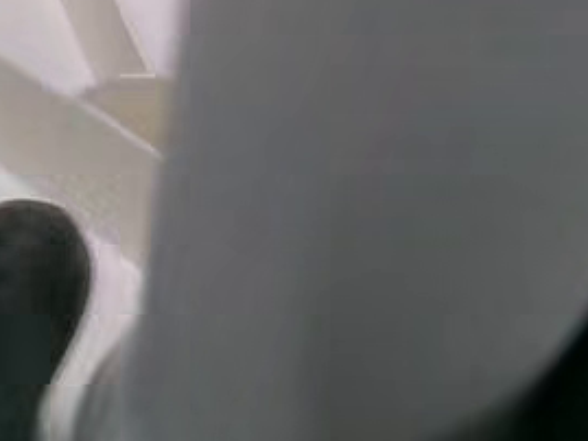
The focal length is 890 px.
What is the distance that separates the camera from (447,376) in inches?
2.55

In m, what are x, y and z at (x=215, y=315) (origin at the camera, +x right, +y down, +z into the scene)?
(-0.006, 0.007, 0.065)

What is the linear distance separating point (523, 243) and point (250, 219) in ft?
0.058

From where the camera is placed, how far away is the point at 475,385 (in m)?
0.067

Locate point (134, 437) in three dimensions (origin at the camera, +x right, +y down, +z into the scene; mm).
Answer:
(-14, 19, 77)

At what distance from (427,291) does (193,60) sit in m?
0.021

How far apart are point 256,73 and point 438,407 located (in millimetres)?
28

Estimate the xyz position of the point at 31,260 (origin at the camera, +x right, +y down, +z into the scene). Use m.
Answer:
(-0.022, 0.003, 0.074)

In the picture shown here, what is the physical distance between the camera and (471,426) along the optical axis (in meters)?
0.071

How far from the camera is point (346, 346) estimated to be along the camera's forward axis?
0.062 meters

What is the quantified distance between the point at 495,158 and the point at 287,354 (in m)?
0.020

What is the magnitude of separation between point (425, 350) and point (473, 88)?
19 millimetres

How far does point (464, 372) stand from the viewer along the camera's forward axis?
6.5cm

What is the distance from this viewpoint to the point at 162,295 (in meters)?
0.069

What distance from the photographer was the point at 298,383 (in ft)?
0.210

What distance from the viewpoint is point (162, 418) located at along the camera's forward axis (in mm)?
73

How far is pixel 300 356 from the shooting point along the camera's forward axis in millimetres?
63
